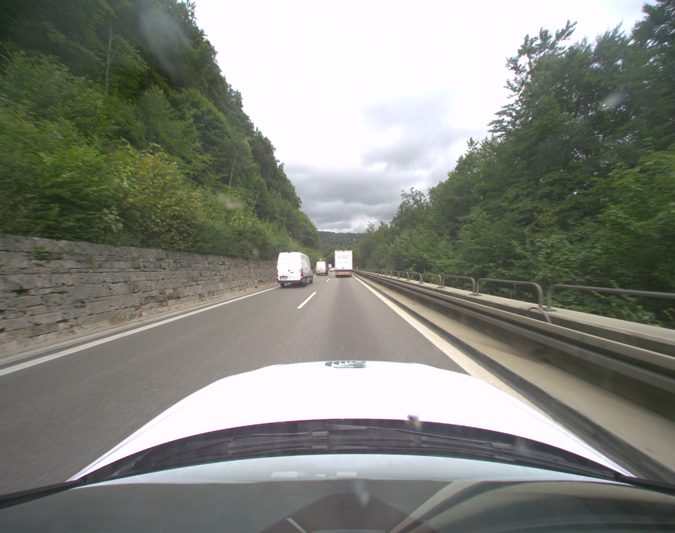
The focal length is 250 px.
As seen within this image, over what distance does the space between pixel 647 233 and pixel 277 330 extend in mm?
10911

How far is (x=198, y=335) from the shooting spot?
230 inches

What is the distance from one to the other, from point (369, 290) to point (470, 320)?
1074cm

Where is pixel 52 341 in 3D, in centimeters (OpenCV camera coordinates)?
(-613, 160, 534)

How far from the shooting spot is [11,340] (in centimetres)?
481

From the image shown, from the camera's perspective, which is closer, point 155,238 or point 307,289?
point 155,238

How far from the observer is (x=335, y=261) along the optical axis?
35465 mm

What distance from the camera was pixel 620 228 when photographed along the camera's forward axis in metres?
7.74

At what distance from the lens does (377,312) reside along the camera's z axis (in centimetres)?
841

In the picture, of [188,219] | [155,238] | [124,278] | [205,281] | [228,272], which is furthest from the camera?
[228,272]

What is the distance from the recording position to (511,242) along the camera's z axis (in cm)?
1364

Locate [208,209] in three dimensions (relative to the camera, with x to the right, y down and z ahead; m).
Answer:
(-7.92, -3.23, 14.95)

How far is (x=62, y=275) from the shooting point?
5977 millimetres

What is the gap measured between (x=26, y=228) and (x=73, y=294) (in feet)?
5.53

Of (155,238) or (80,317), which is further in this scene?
(155,238)

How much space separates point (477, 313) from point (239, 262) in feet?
49.3

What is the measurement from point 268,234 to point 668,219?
67.6ft

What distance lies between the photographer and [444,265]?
21.0m

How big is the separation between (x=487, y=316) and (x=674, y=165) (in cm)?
675

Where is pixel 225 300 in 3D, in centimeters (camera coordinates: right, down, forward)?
(-557, 169, 1202)

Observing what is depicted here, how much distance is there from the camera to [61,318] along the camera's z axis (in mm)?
5703

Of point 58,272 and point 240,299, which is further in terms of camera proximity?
point 240,299

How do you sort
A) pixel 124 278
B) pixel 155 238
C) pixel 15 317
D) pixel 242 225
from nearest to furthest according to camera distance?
pixel 15 317
pixel 124 278
pixel 155 238
pixel 242 225
